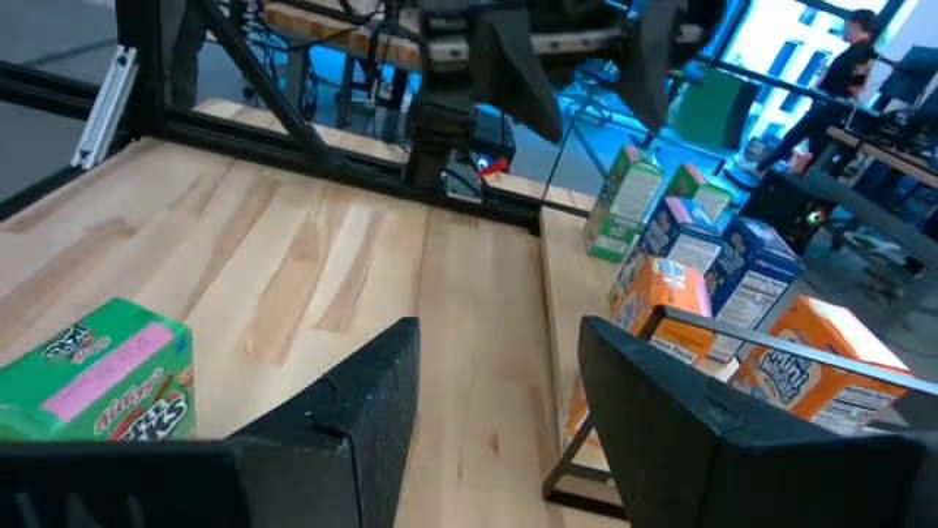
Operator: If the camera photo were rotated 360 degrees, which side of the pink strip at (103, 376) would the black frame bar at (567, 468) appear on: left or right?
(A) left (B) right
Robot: B
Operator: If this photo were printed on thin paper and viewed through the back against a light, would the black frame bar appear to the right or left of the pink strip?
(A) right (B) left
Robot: B
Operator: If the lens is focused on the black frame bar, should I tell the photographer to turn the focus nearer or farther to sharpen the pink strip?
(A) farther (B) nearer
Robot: B
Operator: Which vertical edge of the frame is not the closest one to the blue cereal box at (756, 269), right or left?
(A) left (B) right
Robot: A
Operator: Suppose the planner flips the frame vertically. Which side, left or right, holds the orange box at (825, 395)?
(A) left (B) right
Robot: B
